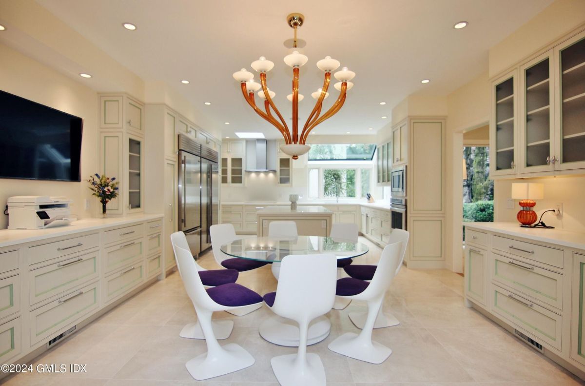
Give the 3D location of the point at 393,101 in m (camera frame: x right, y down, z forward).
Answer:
(1.63, -1.48, 4.69)

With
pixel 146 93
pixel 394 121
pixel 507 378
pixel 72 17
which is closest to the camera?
pixel 507 378

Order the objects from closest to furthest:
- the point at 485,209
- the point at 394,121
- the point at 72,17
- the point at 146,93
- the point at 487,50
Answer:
the point at 72,17 → the point at 487,50 → the point at 146,93 → the point at 394,121 → the point at 485,209

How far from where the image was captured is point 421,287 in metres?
3.56

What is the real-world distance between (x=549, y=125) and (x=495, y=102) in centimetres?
77

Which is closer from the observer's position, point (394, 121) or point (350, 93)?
point (350, 93)

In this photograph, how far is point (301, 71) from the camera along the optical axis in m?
3.42

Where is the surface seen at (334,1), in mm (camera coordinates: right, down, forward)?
(314, -1442, 2180)

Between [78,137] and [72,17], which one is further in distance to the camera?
[78,137]

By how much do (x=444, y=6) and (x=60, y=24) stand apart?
124 inches

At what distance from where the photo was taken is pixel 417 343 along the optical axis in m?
2.25

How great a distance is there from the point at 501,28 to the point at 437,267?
128 inches

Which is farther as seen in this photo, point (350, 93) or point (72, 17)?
point (350, 93)

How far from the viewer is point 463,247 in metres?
5.26

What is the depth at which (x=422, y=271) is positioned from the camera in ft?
14.2

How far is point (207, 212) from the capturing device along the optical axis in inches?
216

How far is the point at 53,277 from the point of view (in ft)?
6.95

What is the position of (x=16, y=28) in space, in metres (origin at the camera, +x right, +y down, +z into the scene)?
(-1.96, -1.17, 2.06)

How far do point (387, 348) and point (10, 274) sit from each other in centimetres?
256

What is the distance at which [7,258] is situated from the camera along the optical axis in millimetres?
1766

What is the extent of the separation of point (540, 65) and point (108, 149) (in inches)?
174

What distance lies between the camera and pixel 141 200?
3883 millimetres

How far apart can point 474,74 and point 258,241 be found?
131 inches
